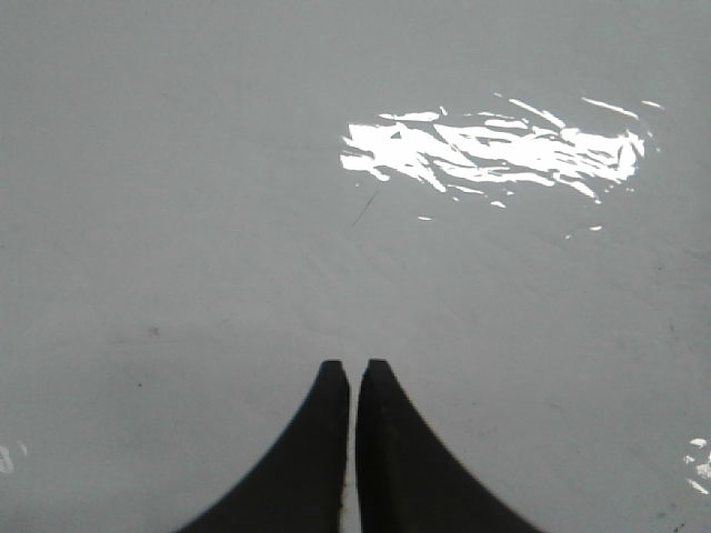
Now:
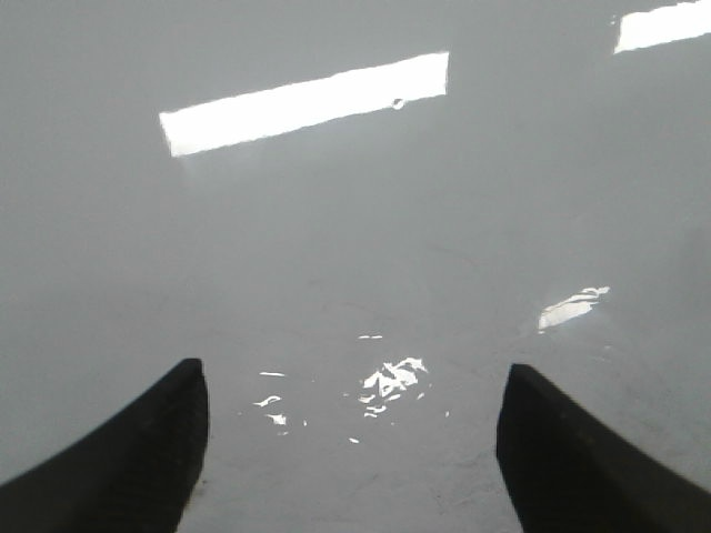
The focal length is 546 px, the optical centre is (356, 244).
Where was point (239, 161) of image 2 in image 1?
out of view
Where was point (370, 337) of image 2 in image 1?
[624, 112]
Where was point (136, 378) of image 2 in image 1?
[409, 69]
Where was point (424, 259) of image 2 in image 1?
[694, 69]
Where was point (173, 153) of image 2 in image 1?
out of view
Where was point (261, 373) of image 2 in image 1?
[514, 104]
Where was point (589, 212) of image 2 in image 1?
out of view
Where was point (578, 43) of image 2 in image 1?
out of view
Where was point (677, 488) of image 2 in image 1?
on the gripper
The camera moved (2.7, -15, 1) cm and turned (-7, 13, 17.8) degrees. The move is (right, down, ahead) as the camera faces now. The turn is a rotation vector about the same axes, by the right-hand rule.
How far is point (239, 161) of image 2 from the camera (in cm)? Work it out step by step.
Same point in image 1: out of view, so can't triangulate
Depth by eye ≈ 23.9 cm
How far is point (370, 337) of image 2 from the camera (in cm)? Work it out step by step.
Same point in image 1: (624, 112)
Lens distortion: small
With the camera's turn undone = (624, 112) rotated by (7, -13, -17.8) degrees = (433, -4)
Parallax in y = -4 − 337 = -341 px
Pixels from centre = -4 − 244 = -248 px
Depth = (focal length × move down − pixels from centre × move ahead) ÷ parallax = (546 × (-15) − (-248) × 1) ÷ (-341) = (-8190 − (-248)) ÷ (-341) = -7942 ÷ (-341) = 23.3 cm
